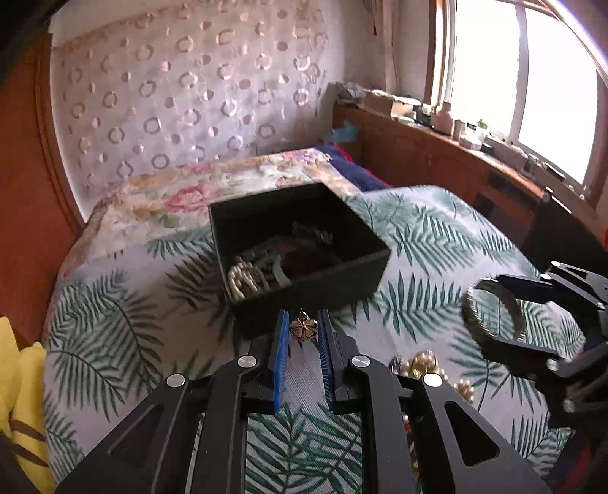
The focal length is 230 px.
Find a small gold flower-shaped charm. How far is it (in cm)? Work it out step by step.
Pixel: (304, 327)
Opposite edges: (296, 338), (311, 318)
Size in the image = sqrt((311 - 296)^2 + (338 - 318)^2) = 25 px
True size: about 1.4 cm
Depth = focal length * true size / size in the image = 230 * 1.4 / 25 = 12.9 cm
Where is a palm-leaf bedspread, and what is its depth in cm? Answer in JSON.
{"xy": [113, 342], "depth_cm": 15.7}
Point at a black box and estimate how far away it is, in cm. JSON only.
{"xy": [342, 272], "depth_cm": 16.2}
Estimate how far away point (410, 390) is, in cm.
6.8
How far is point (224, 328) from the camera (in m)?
0.183
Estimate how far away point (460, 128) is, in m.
1.094
